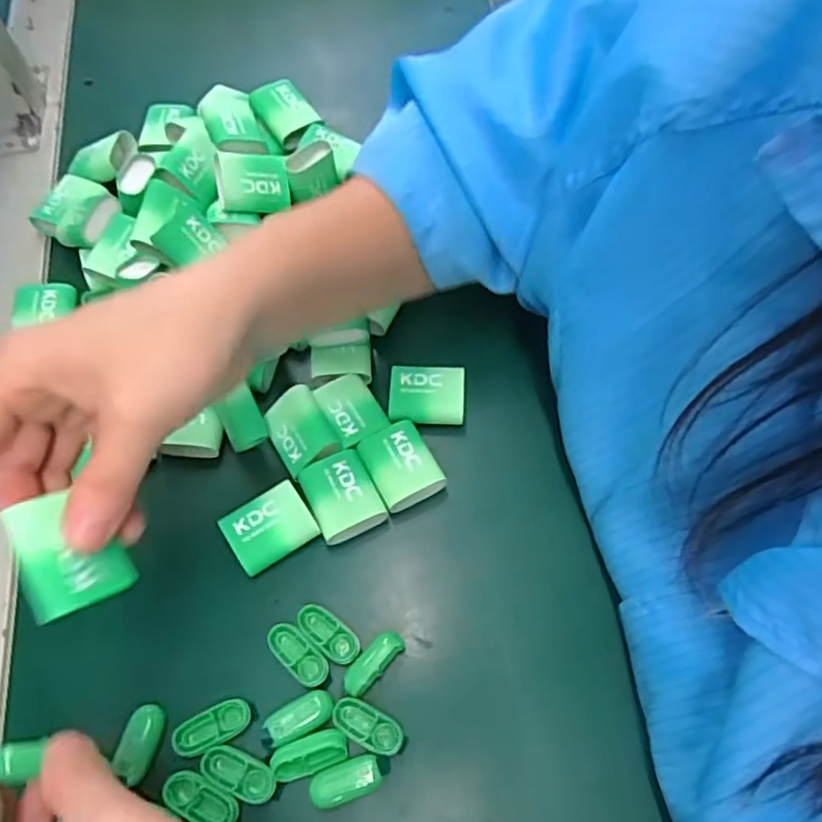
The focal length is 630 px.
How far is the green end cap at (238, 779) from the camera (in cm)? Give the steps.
Edge pixels: (206, 753), (273, 795)
Actual span ≈ 3.6 cm
Apparent span = √((273 − 206)² + (795 − 753)²) = 79 px
Distance from the camera = focal length × actual span ÷ apparent span = 630 × 3.6 ÷ 79 = 28.7 cm
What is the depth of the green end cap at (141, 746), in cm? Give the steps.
Edge pixels: (159, 705), (124, 785)
Actual span ≈ 3.9 cm
Apparent span = √((159 − 124)² + (785 − 705)²) = 87 px
Distance from the camera = focal length × actual span ÷ apparent span = 630 × 3.9 ÷ 87 = 28.2 cm
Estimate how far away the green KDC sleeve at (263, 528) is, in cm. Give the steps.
Edge pixels: (232, 551), (306, 505)
Actual span ≈ 4.5 cm
Apparent span = √((306 − 232)² + (551 − 505)²) = 87 px
Distance from the camera = focal length × actual span ÷ apparent span = 630 × 4.5 ÷ 87 = 32.6 cm
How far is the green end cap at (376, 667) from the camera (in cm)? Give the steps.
Edge pixels: (398, 635), (345, 693)
Actual span ≈ 3.7 cm
Apparent span = √((398 − 345)² + (693 − 635)²) = 79 px
Distance from the camera = focal length × actual span ÷ apparent span = 630 × 3.7 ÷ 79 = 29.5 cm
